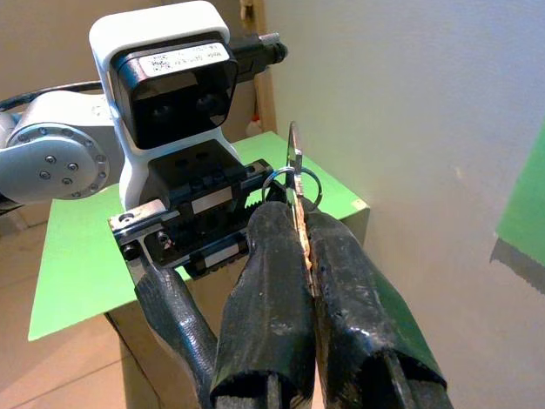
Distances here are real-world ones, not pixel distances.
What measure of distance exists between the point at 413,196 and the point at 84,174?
1.577 ft

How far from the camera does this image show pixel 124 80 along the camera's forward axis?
0.377ft

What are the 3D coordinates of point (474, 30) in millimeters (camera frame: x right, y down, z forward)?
(215, -186, 374)

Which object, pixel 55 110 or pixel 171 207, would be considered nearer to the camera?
pixel 171 207

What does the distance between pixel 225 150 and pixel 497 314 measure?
1.593ft

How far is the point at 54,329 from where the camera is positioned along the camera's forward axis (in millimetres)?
559

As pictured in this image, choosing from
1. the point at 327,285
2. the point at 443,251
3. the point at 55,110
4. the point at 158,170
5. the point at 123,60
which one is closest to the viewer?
the point at 327,285

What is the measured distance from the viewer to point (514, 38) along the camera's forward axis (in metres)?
0.34

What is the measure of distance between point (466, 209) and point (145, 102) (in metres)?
0.46

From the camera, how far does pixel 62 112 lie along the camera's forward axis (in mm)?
206

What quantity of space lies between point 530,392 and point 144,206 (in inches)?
22.29

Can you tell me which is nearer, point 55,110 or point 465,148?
point 55,110

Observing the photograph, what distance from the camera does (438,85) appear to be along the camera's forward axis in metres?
0.44

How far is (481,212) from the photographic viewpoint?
442mm

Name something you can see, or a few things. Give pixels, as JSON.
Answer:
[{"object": "tag", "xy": [295, 164]}]

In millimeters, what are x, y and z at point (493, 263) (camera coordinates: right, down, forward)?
(282, 75, 452)

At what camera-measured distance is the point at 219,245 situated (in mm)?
163

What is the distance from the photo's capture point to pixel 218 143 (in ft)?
0.53
